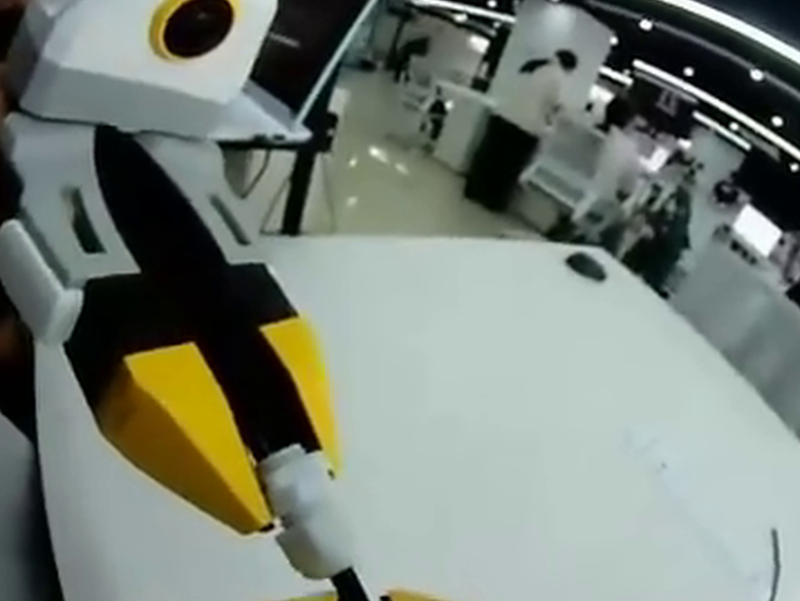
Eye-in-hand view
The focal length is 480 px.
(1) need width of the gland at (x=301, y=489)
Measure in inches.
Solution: 0.6 inches
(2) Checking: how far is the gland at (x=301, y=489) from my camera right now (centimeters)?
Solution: 10.4 centimeters
